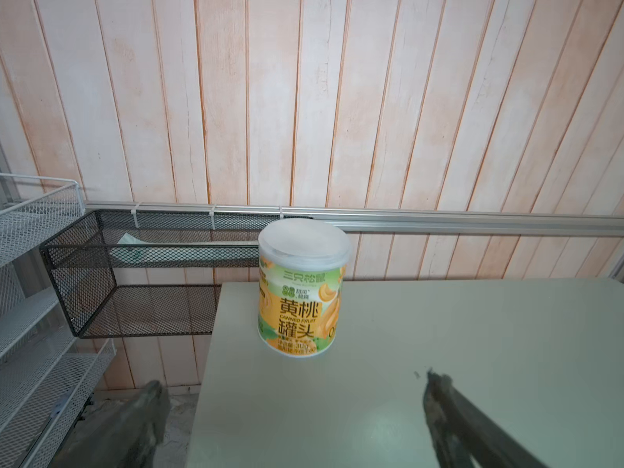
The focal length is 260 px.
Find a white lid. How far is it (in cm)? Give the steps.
Position in the image: (305, 244)
Edge pixels: (258, 238), (350, 250)
Span in pixels = √((350 − 258)² + (250 − 238)²) = 93 px
Real span ≈ 7.2 cm
Depth = focal length × real span ÷ span in pixels = 260 × 7.2 ÷ 93 = 20.1 cm
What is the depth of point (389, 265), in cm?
54.4
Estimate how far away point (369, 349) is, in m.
0.23
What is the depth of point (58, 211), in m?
0.36
